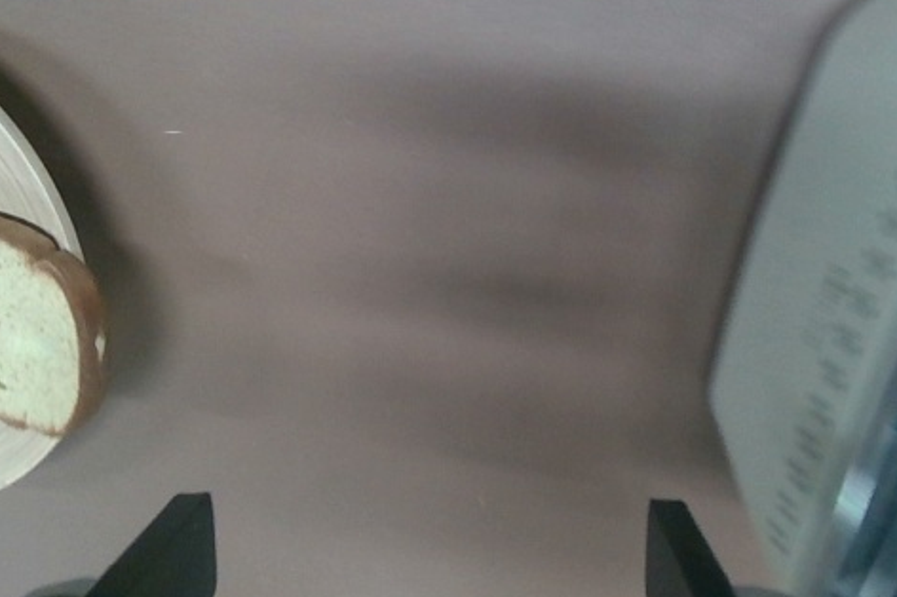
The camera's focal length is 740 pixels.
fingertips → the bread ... 33.2 centimetres.
